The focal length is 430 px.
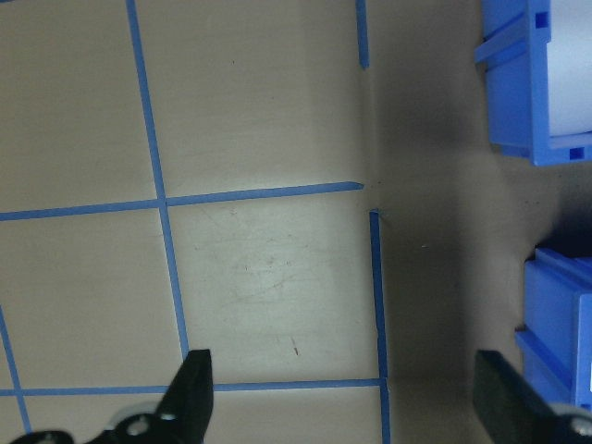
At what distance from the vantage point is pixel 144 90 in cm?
46.5

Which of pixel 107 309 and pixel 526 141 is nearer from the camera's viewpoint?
pixel 526 141

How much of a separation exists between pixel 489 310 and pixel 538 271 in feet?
0.233

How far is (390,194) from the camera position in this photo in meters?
0.459

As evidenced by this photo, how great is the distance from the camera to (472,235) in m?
0.458

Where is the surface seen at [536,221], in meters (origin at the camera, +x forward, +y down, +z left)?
(0.448, -0.001, -0.248)

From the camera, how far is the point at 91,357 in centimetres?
53.6

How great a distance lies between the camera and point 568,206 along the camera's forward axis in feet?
1.450

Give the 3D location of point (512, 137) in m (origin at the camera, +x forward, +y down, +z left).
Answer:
(0.374, -0.074, -0.186)

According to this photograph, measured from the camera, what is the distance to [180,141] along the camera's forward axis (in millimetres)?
472

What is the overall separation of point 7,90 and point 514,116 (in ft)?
1.738

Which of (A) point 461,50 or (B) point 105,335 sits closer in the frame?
(A) point 461,50

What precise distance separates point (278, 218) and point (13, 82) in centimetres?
33.5

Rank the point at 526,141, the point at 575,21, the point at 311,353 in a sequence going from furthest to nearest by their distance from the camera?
the point at 311,353 → the point at 575,21 → the point at 526,141

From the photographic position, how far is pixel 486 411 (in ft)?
0.431

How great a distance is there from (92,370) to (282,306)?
0.855 ft

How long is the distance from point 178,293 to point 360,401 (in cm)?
25.2

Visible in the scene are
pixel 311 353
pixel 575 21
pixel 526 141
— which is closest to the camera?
pixel 526 141

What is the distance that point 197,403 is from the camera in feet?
0.411

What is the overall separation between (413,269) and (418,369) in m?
0.120

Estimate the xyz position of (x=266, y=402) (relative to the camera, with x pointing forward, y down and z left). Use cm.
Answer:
(52.3, 22.0, 4.0)

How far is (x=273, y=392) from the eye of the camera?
20.44 inches
